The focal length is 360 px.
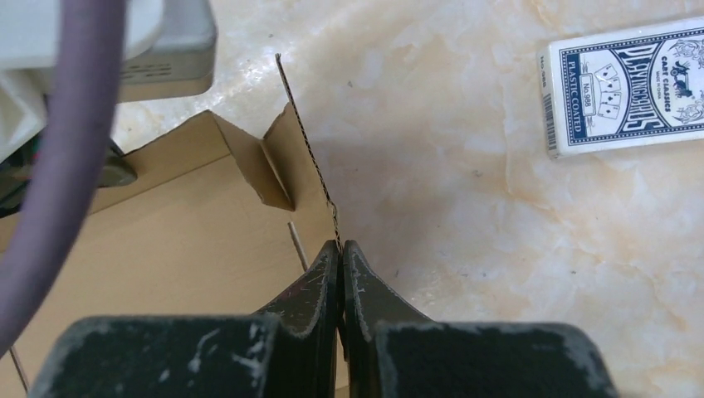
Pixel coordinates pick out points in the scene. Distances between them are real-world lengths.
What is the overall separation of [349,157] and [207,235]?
118 mm

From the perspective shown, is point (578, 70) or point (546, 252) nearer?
point (578, 70)

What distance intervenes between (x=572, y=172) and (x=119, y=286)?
1.081ft

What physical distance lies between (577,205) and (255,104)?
0.221 meters

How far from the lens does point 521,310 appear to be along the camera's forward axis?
0.763ft

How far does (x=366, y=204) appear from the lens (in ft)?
0.792

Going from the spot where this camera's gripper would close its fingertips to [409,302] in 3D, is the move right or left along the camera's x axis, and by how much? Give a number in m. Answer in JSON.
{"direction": "right", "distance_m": 0.043}

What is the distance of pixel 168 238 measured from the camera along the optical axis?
26.2cm

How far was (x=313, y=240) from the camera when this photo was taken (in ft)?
0.814

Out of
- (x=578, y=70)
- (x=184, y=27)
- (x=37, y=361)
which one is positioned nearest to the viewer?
(x=184, y=27)

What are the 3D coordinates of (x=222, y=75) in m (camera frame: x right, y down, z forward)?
(-0.091, -0.087, 0.248)

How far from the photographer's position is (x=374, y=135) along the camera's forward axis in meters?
0.238

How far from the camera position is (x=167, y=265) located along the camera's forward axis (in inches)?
10.39

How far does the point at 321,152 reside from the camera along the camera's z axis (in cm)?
24.3

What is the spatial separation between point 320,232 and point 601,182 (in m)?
0.182

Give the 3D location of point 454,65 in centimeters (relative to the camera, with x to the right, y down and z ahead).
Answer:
(6.5, -8.6, 22.8)

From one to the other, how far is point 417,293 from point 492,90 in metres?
0.141

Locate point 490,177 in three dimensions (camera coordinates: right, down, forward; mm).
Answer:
(88, -15, 230)

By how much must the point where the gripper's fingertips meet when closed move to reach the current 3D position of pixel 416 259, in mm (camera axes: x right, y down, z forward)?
(47, 18, 90)

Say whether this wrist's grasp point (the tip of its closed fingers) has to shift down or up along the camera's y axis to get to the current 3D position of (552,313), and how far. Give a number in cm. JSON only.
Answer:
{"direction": "down", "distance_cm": 5.2}

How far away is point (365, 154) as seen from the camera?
23.9 cm

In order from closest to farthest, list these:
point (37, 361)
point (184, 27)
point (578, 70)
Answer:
point (184, 27) → point (578, 70) → point (37, 361)

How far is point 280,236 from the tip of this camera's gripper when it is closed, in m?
0.112

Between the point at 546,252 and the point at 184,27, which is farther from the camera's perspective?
the point at 546,252

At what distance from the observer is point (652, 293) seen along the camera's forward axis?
0.222 meters

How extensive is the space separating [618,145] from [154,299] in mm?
323
